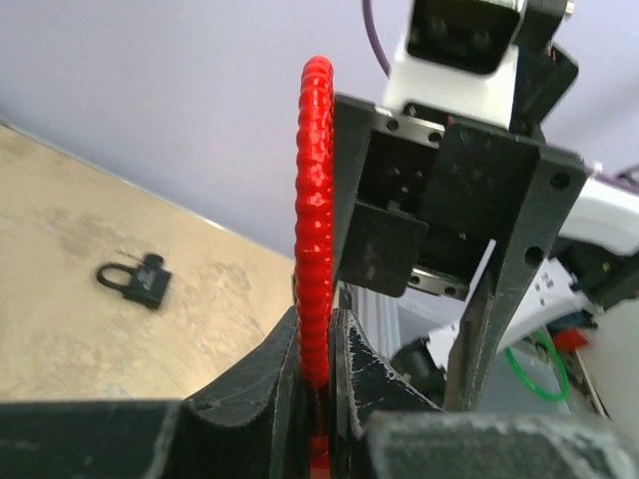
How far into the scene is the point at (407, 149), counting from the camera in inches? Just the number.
7.9

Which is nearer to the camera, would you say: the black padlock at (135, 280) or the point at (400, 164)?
point at (400, 164)

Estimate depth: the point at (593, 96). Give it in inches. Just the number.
24.7

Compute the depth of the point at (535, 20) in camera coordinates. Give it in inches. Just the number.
6.5

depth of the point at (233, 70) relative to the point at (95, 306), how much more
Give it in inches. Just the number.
4.5

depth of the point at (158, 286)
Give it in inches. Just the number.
23.2

